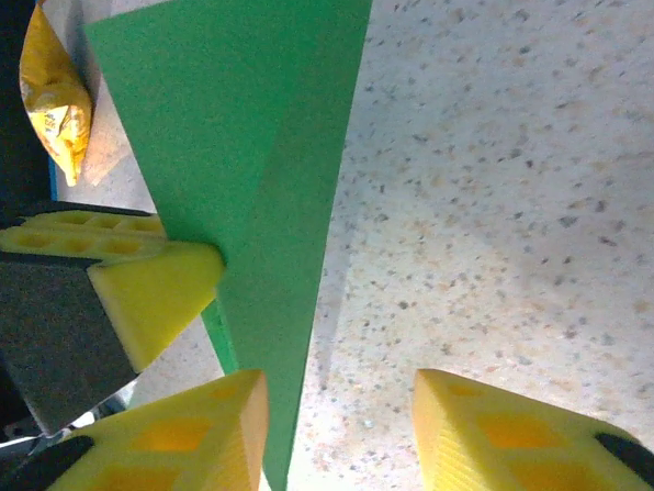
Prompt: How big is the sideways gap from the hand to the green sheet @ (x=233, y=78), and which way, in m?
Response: Should be 0.028m left.

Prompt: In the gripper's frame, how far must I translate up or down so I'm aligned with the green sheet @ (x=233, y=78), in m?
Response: Move 0.058m up.

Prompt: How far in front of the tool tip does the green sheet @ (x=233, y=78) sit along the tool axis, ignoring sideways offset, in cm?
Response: 5.2cm in the pointing direction.

